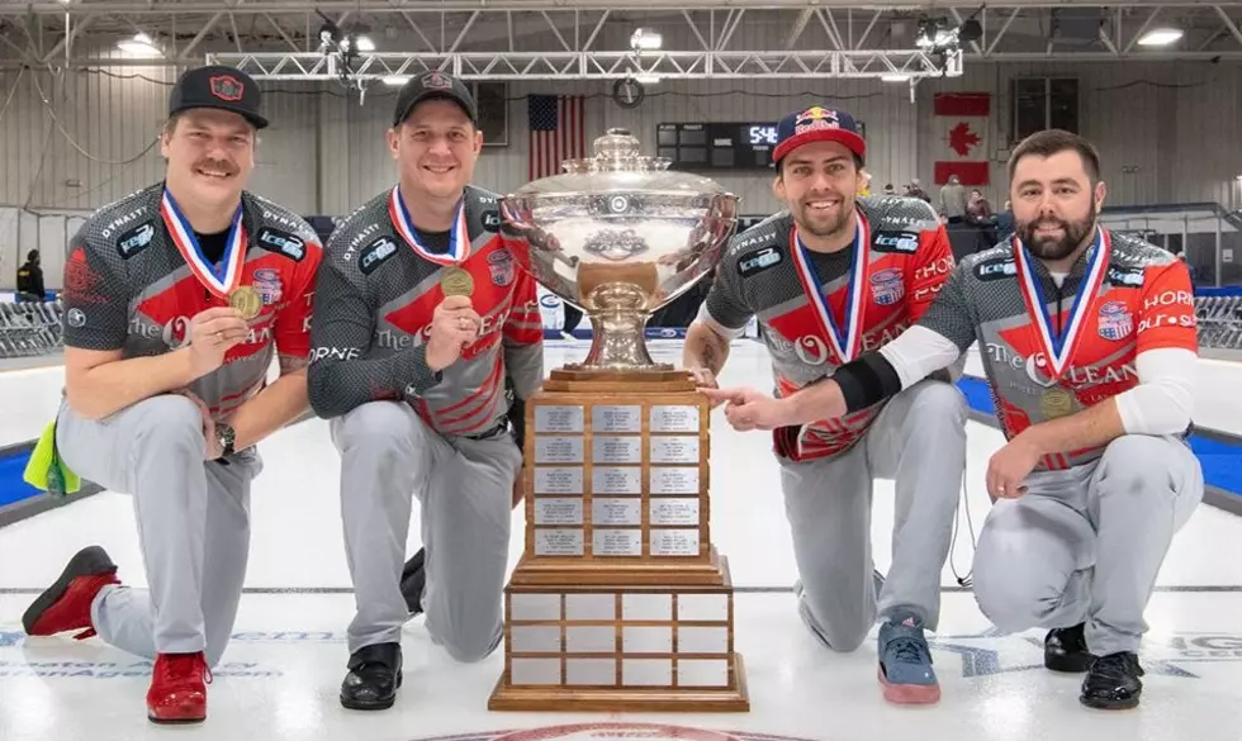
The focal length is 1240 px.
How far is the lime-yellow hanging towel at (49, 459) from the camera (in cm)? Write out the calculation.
Opposite edges: (50, 421), (79, 490)
Real size: about 15.8 cm
Size in the image = sqrt((79 - 50)^2 + (490 - 421)^2) = 75 px
Depth = focal length * real size / size in the image = 1240 * 15.8 / 75 = 261.2 cm
